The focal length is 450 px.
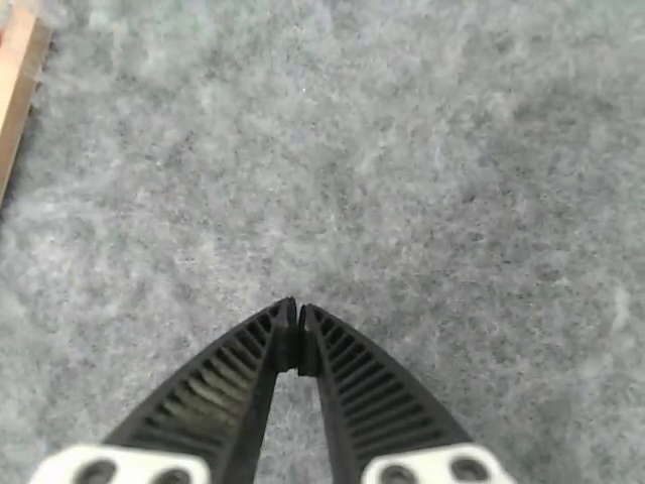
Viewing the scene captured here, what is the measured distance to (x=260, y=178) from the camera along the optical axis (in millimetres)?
149

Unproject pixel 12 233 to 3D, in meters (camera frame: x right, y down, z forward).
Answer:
(-0.102, -0.003, 0.145)

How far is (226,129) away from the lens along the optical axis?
0.496ft

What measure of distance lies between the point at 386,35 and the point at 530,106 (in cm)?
5.4

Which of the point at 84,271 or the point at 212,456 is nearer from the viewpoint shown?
the point at 212,456

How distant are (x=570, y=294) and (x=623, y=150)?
52 mm

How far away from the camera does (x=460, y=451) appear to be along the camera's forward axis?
76 mm

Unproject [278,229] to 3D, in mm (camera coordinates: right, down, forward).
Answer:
(-18, -4, 146)

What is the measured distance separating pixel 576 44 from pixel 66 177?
177 millimetres

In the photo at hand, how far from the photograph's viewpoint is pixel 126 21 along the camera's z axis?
157mm

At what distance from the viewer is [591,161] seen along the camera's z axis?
15.0 centimetres

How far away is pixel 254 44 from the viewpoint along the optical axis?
0.514 feet

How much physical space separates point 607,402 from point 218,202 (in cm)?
13.5

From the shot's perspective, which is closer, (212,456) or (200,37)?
(212,456)

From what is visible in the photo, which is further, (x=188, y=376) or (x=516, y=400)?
(x=516, y=400)

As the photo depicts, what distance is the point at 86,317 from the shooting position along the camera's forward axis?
141mm

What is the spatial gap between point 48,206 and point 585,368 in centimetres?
17.6

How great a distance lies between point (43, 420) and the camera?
136 mm

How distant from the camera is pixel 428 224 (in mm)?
146

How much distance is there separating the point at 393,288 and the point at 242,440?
0.235 ft

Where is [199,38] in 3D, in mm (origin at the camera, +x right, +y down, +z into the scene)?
(-46, -70, 156)
